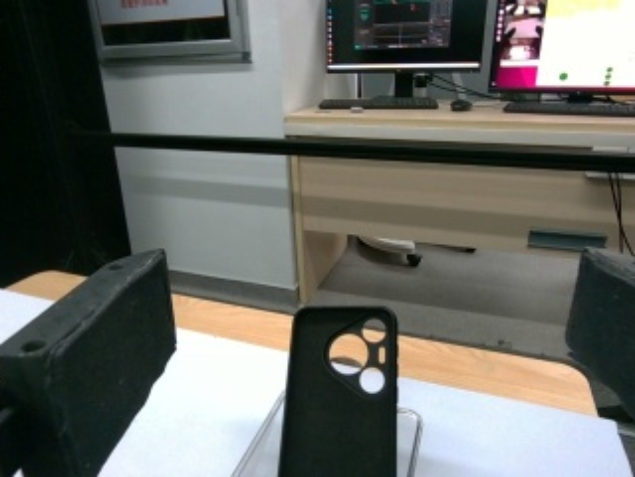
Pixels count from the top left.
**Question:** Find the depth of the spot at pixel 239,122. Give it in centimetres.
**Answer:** around 151.2 cm

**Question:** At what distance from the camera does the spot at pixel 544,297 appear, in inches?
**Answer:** around 68.7 in

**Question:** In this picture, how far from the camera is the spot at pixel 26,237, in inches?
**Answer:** around 59.2 in

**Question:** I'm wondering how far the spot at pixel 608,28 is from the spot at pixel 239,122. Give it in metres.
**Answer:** around 1.235 m

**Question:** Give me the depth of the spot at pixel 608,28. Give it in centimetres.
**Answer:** around 132.3 cm

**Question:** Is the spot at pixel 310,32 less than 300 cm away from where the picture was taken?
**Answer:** yep

